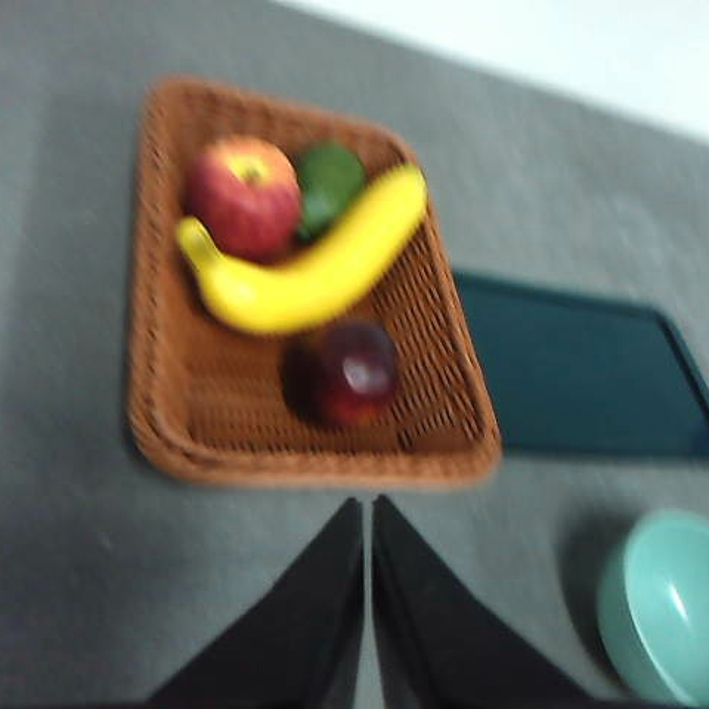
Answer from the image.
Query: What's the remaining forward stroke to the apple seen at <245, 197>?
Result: The apple seen at <245, 197> is 28.4 cm ahead.
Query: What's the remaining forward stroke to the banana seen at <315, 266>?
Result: The banana seen at <315, 266> is 29.3 cm ahead.
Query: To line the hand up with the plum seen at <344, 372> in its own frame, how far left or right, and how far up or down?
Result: The gripper should go 1.4 cm left and 6.1 cm down.
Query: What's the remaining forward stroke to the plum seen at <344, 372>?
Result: The plum seen at <344, 372> is 22.2 cm ahead.
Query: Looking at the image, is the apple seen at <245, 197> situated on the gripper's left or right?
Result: left
